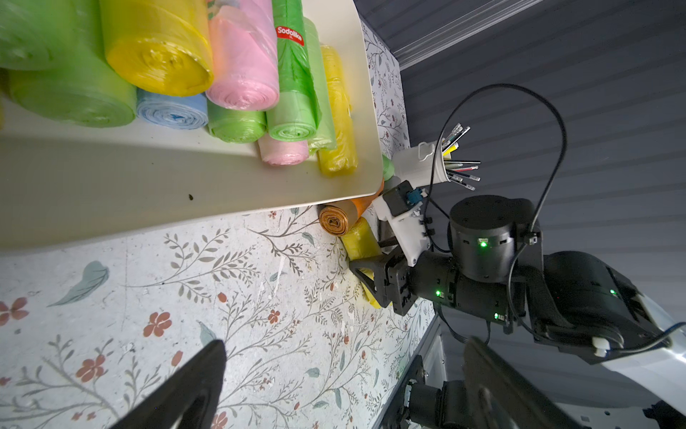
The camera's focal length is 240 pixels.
Which object has the greater depth, the surface at [245, 171] or the surface at [443, 188]? Tell me briefly.

Looks like the surface at [443, 188].

Find the real distance, not the image one, between the surface at [484, 45] and the surface at [147, 122]. Give it in centimeters. Tell me briefly.

Just about 75.7 cm.

Camera-to-surface at [269, 306] range in centimeters? Tell me briefly.

The depth is 25.2 cm.

